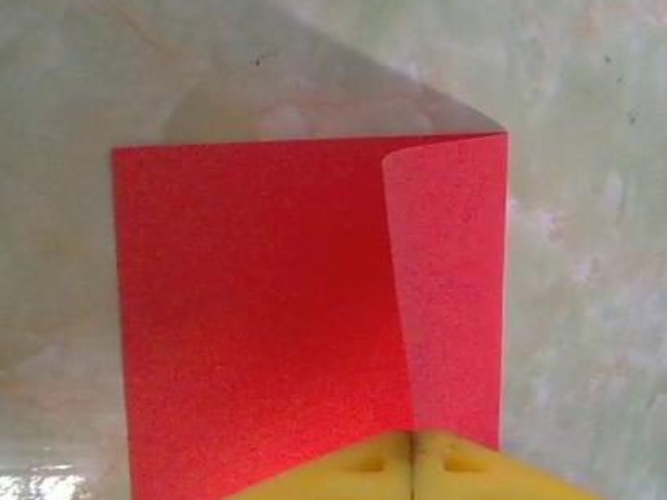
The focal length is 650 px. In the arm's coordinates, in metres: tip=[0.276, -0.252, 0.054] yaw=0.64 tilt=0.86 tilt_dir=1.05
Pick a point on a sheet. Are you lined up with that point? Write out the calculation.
Sheet: at (257, 305)
Where the gripper would land if lowered straight down: (264, 351)
Error right in the picture ≈ -0.001 m
Error up in the picture ≈ 0.009 m
Picture right, in the arm's axes = (cos(yaw), sin(yaw)) = (cos(0.64), sin(0.64)) = (0.802, 0.597)
Picture up, in the arm's axes = (-sin(yaw), cos(yaw)) = (-0.597, 0.802)
Move = error right * picture right + error up * picture up = -0.001 * (0.802, 0.597) + 0.009 * (-0.597, 0.802) = (-0.006, 0.007) m
Target = tip + move = (0.276, -0.252) + (-0.006, 0.007) = (0.270, -0.245) m
Length of the move = sqrt((-0.006)^2 + 0.007^2) = 0.009 m
Lined up (within 0.02 m)? 0.009 < 0.02, so yes
